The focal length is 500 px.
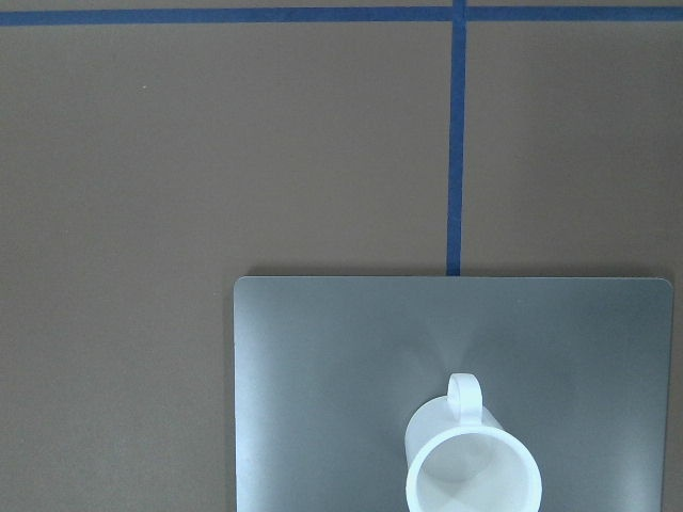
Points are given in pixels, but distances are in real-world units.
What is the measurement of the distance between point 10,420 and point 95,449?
7.0cm

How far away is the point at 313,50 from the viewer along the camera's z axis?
0.348m

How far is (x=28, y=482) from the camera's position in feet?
1.245

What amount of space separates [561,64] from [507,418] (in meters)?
0.251

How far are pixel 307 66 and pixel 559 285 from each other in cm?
23.3

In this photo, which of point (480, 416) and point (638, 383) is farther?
point (638, 383)

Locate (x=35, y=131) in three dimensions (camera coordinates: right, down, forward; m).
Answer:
(-0.223, -0.092, 0.360)

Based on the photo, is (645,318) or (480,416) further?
(645,318)

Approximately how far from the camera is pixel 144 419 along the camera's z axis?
373 millimetres

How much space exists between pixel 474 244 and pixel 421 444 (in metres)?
0.142

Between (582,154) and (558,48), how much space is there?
7.4cm

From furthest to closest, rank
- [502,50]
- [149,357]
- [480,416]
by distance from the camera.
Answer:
[149,357], [502,50], [480,416]

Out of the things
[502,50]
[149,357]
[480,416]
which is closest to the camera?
[480,416]

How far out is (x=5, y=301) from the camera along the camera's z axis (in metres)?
0.370

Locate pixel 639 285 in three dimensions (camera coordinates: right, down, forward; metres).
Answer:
(0.206, 0.019, 0.342)

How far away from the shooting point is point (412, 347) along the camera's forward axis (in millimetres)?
351

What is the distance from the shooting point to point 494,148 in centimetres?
34.8

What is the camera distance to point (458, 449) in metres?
0.343

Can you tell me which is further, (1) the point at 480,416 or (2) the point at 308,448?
(2) the point at 308,448

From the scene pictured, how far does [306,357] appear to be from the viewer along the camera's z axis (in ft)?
1.164

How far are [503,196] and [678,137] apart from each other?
126 mm

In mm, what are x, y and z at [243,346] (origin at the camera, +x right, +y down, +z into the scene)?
(-70, 63, 356)

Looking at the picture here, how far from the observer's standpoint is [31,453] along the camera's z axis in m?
0.378
